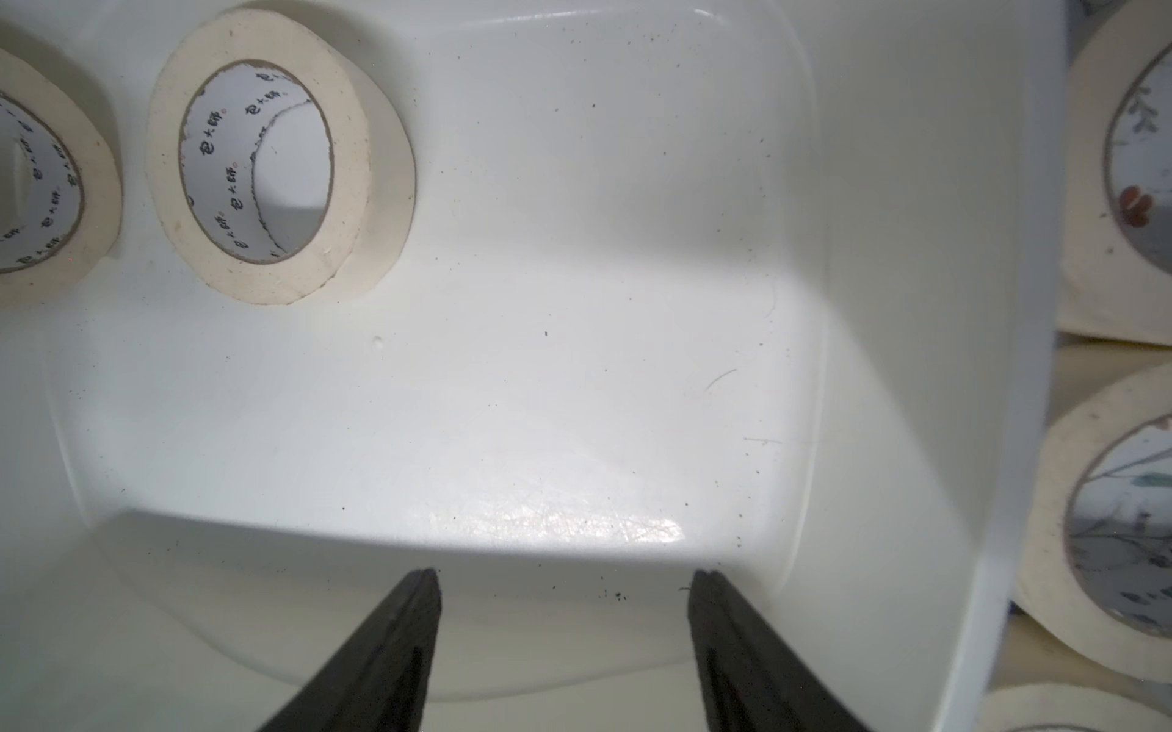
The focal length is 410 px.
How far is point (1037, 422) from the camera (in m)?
0.100
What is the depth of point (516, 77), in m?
0.193
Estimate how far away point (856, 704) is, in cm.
13.6
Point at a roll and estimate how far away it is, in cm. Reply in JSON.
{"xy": [278, 148], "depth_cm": 22.3}
